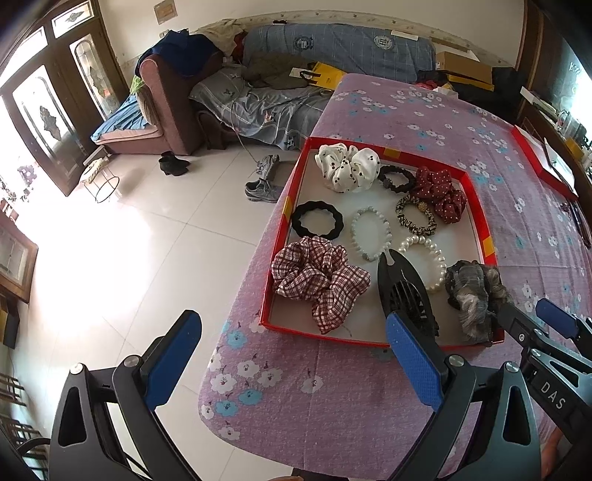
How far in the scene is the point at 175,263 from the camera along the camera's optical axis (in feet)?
3.734

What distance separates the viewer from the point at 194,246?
1.184 meters

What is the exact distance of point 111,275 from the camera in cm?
112.9

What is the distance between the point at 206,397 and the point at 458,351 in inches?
10.37

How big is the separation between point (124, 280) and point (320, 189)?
1.386 meters

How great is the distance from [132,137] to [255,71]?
1200 mm

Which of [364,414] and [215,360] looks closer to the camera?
[364,414]

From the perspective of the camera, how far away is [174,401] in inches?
30.43

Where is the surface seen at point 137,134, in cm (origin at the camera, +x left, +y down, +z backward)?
(134.4, -95.9, -142.2)

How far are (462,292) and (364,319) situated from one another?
9.8cm

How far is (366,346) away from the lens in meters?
0.193

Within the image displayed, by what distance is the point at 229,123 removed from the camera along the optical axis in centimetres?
129.1

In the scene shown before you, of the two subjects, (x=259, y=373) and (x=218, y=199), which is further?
(x=218, y=199)

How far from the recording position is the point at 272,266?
19.2cm

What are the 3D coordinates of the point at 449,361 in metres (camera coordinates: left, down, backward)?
(-0.059, 0.043, -0.063)

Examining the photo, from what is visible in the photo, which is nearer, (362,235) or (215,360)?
(215,360)

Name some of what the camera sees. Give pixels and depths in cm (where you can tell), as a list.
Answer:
- white tiled floor (122, 259): 118.5 cm
- sofa (333, 48)
- brown armchair (166, 107): 116.4 cm

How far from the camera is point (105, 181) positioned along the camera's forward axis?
1668 mm
